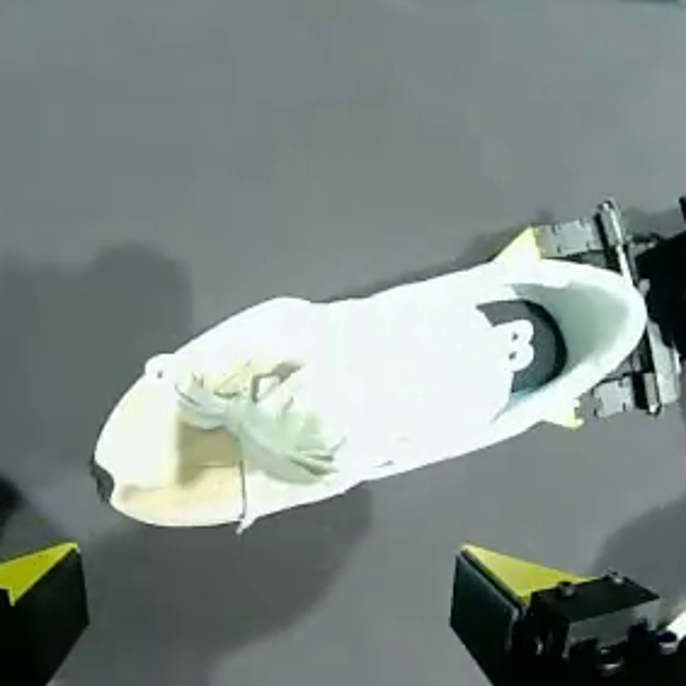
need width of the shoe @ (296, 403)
Probably around 8.2 cm.
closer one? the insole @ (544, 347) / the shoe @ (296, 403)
The shoe is nearer the lens.
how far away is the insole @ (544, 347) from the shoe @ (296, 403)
They're about 16.1 cm apart.
